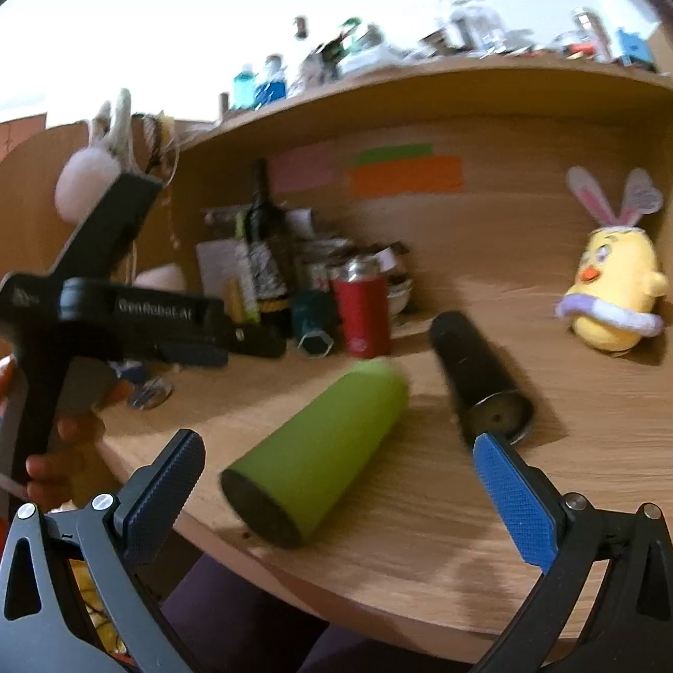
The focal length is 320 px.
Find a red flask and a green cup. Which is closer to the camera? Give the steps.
Red flask: pixel (363, 286), depth: about 38.0 cm
Green cup: pixel (291, 480), depth: about 16.8 cm
Comparison: 16.8 < 38.0
Answer: green cup
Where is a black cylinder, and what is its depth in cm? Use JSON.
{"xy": [489, 403], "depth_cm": 21.6}
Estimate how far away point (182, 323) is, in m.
0.133
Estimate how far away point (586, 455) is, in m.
0.199
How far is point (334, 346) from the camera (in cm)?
47.2
